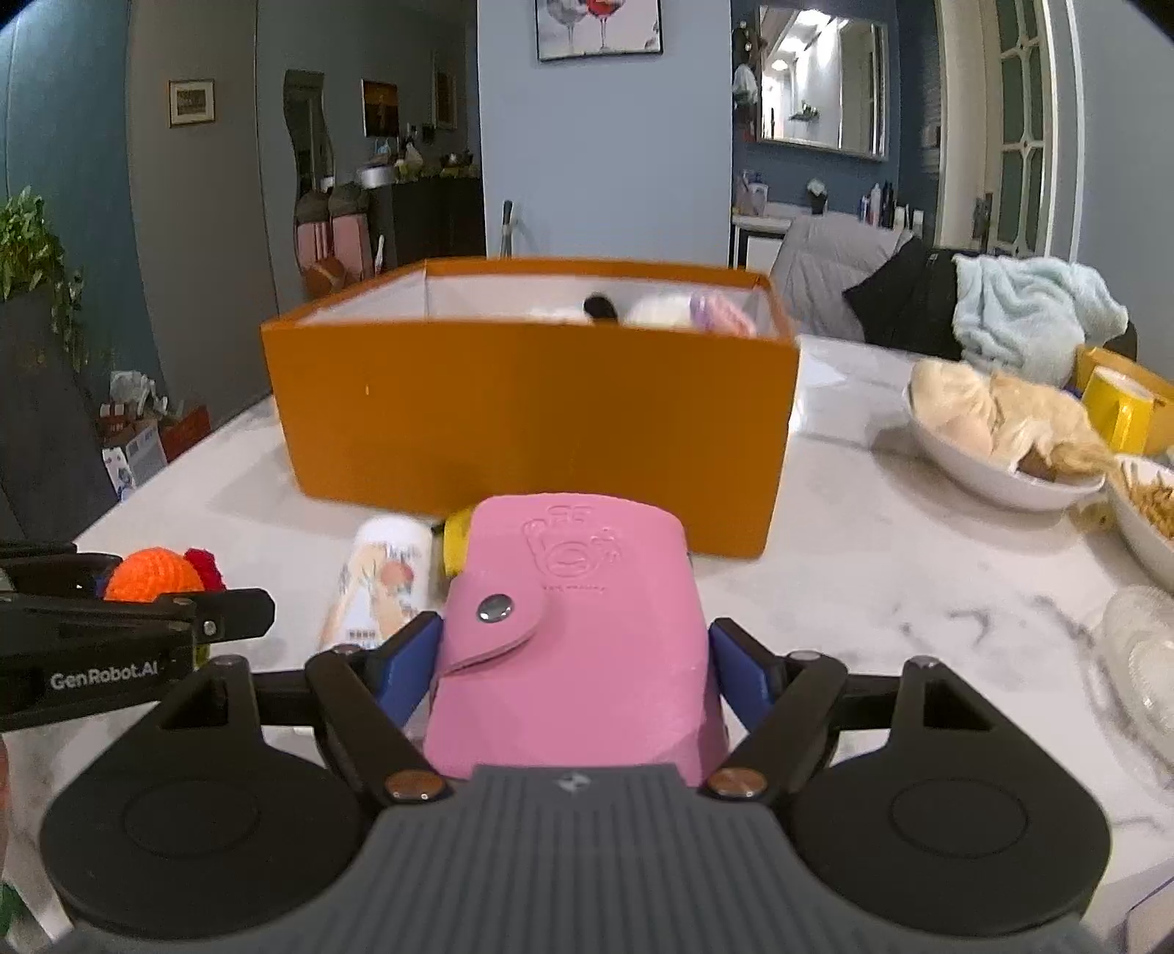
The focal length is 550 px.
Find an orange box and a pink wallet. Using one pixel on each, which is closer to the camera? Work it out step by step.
Orange box: pixel (425, 389), depth ≈ 26.8 cm
Pink wallet: pixel (572, 647), depth ≈ 12.1 cm
Comparison: 12.1 < 26.8
Closer: pink wallet
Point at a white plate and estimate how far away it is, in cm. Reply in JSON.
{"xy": [1009, 488], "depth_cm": 27.2}
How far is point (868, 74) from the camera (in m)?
1.676
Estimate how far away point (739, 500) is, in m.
0.259
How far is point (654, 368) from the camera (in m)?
0.234
